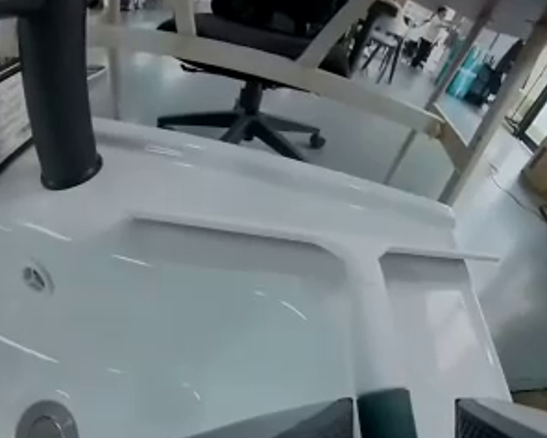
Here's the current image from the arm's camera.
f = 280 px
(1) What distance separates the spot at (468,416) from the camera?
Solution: 2.6 in
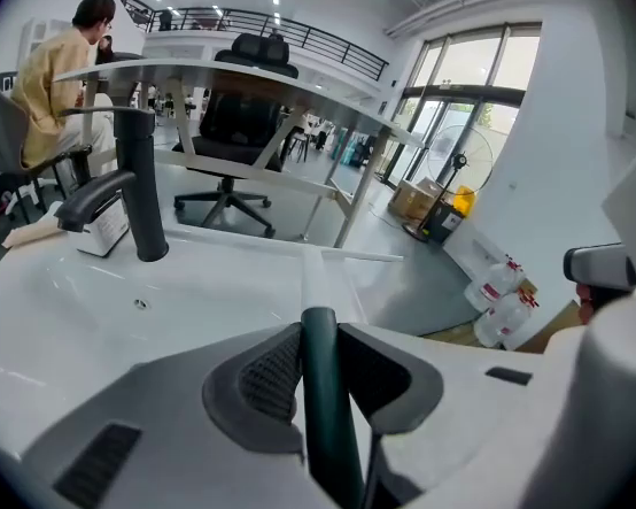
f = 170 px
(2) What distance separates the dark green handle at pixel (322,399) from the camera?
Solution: 3.0 in
